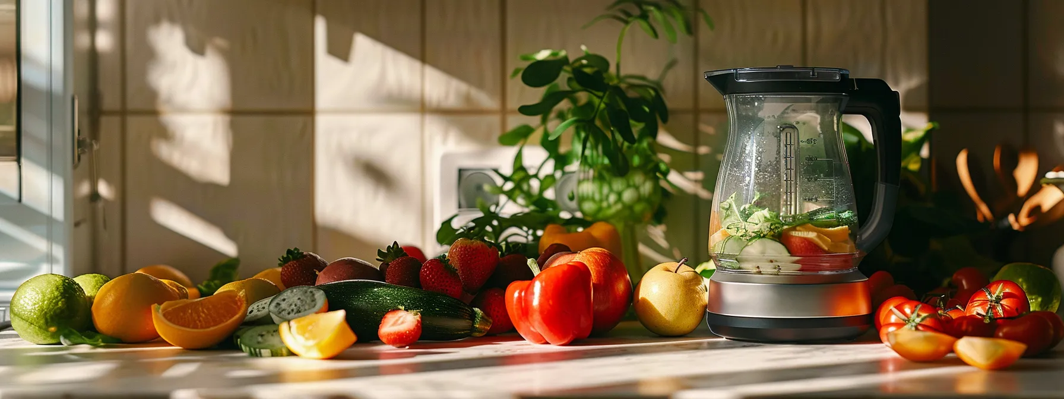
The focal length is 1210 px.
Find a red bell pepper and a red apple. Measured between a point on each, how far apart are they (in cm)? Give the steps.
Red bell pepper: pixel (552, 304), depth ≈ 106.2 cm
Red apple: pixel (602, 285), depth ≈ 111.8 cm
Difference in the image plane ≈ 4.9 cm
Depth difference = 111.8 − 106.2 = 5.6 cm
Total distance = √(difference in the image plane² + depth difference²) = √(4.9² + 5.6²) = 7.4 cm
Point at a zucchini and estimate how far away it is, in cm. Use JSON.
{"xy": [409, 299], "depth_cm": 110.8}
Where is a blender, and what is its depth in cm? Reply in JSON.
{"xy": [797, 203], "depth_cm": 110.6}
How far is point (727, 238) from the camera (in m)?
1.119
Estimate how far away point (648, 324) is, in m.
1.144
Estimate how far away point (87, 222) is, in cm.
147.3
